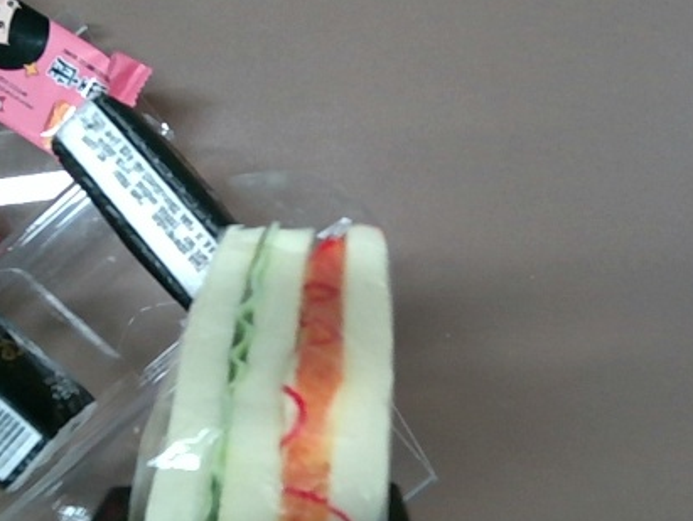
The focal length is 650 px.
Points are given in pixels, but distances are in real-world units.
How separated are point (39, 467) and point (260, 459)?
0.11 meters

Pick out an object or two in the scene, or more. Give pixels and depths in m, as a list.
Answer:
- sandwich (268, 469): 0.128 m

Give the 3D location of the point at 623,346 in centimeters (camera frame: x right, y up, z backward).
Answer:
(14.6, -4.6, -35.3)

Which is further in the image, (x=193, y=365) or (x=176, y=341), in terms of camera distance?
(x=176, y=341)

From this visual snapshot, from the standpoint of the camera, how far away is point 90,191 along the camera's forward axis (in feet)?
0.65

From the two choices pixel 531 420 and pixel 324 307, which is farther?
pixel 531 420

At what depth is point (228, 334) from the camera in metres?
0.15

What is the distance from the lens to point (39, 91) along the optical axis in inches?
10.53

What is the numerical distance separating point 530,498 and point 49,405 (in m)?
0.26

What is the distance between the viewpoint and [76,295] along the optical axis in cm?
33.1

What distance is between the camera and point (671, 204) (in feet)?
1.16

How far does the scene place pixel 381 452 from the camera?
0.435 ft

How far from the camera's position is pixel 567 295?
1.150 feet

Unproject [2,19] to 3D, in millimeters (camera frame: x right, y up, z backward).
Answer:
(-144, 101, -265)

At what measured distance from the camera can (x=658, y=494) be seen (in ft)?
1.17

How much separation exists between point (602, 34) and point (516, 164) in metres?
0.08

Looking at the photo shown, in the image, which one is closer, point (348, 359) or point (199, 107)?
point (348, 359)
